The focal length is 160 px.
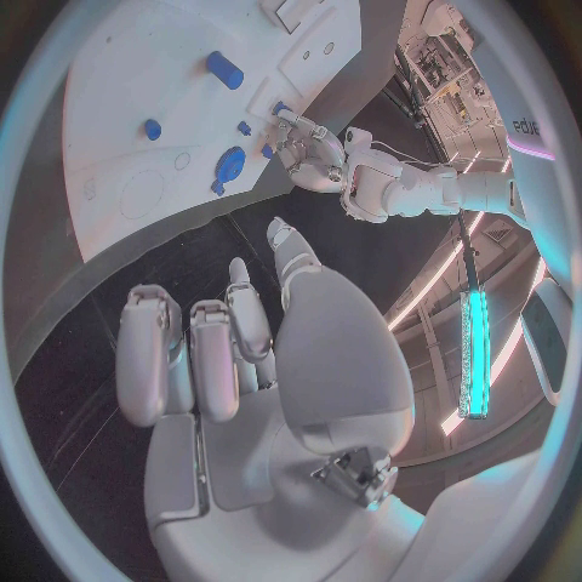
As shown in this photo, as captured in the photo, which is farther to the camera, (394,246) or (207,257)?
(394,246)

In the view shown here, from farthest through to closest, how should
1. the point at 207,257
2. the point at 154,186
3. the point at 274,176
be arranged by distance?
the point at 207,257 > the point at 274,176 > the point at 154,186

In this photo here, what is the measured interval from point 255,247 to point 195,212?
0.798m

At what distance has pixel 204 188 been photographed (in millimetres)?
252

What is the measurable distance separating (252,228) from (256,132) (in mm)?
832

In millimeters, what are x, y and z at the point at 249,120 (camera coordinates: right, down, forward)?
(-57, -215, 201)

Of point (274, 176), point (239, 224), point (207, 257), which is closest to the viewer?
point (274, 176)

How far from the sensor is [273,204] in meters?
1.001

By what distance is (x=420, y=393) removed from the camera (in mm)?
1940

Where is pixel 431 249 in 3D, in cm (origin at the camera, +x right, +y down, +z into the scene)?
(122.8, -28.1, 103.7)

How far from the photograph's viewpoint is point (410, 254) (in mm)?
1055

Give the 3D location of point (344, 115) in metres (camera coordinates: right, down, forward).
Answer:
(0.213, -0.501, 0.433)

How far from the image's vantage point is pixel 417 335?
2.110m

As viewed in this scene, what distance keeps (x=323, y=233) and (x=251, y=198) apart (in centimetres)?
67.2

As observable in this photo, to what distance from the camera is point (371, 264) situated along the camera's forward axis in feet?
3.584

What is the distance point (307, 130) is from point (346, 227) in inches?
35.94

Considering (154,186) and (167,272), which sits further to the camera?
(167,272)

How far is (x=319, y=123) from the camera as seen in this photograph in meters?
0.366

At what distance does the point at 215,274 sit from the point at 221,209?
1.764 feet

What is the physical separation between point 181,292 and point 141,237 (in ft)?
1.889

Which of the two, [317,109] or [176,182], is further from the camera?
[317,109]

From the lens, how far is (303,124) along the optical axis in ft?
0.675

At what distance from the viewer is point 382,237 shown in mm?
1033
